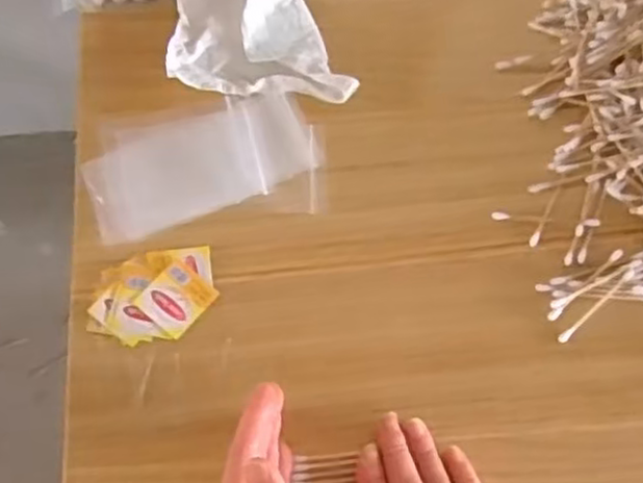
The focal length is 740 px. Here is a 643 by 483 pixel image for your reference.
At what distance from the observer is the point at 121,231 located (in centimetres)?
52.3

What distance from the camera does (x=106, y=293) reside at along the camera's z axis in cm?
50.3

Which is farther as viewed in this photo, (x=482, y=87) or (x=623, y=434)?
(x=482, y=87)

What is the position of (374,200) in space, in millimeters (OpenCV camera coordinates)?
(37, -29, 541)

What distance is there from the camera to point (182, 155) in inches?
21.05

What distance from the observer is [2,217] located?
1.282 m

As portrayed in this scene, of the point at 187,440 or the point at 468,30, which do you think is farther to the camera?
the point at 468,30

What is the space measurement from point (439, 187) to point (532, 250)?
8.0 centimetres

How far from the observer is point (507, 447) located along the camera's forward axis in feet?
1.568

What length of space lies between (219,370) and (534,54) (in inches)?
14.23

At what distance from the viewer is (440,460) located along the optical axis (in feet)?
1.488

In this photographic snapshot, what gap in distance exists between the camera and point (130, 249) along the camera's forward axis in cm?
52.0

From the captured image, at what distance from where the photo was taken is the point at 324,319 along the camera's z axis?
20.11 inches

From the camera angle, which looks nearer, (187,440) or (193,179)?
(187,440)

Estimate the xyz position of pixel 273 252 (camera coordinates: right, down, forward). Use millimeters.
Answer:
(-35, 8, 523)

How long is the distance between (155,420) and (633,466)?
307 mm

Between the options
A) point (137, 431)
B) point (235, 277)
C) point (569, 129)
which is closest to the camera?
point (137, 431)

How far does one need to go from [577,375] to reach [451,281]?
0.103m

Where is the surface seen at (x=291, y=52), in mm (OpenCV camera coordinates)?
(-24, -149, 591)

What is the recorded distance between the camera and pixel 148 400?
47.3 centimetres

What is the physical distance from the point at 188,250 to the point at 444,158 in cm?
20.3

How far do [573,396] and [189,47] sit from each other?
15.12 inches

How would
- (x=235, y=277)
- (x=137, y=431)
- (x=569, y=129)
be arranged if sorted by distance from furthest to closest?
(x=569, y=129)
(x=235, y=277)
(x=137, y=431)
